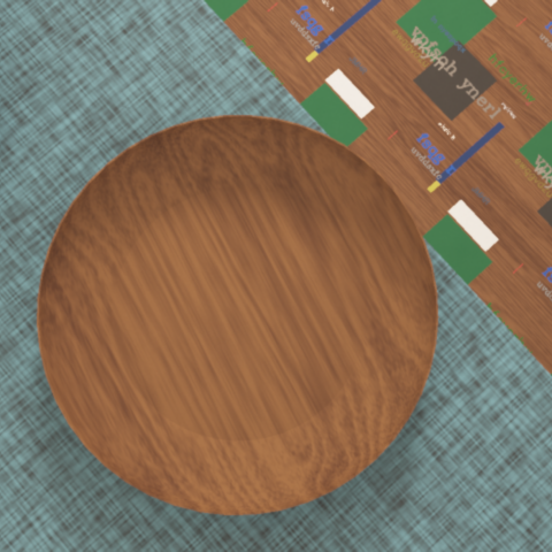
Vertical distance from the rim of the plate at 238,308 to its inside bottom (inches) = 1.0
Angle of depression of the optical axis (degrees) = 83
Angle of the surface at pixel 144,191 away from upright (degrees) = 67
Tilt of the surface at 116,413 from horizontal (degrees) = 23
